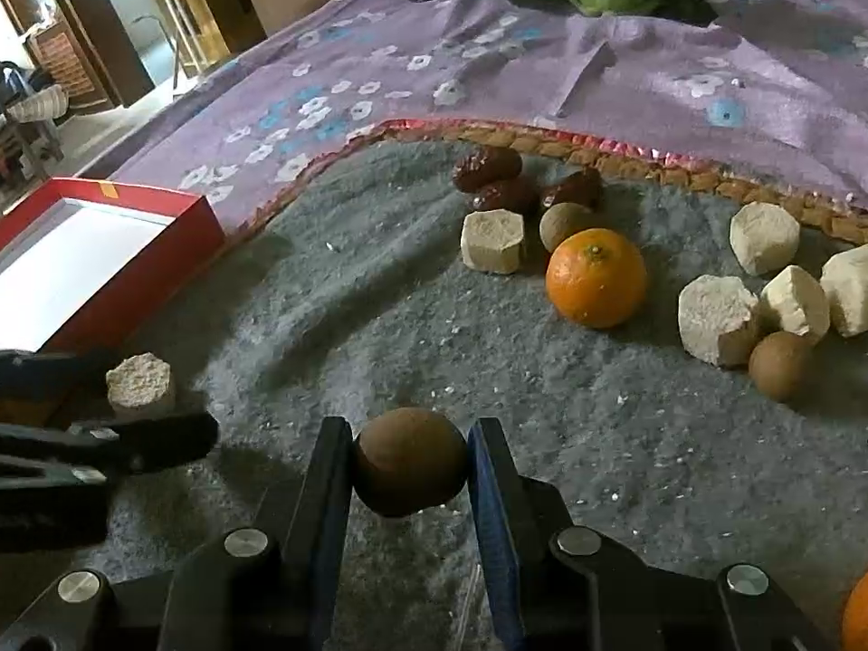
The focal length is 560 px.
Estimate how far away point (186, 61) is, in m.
2.19
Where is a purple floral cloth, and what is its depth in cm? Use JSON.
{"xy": [809, 58], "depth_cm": 27.4}
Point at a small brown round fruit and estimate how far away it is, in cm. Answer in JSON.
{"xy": [412, 454], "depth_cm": 10.4}
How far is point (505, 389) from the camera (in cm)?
17.9
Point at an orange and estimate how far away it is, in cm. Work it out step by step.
Position in the image: (598, 270)
Edge pixels: (596, 228), (596, 328)
Size in pixels = 328 − 228 = 100 px
Actual size ≈ 3.3 cm
Depth = focal length × actual size / size in pixels = 560 × 3.3 / 100 = 18.5 cm
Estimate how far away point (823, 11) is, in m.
0.32
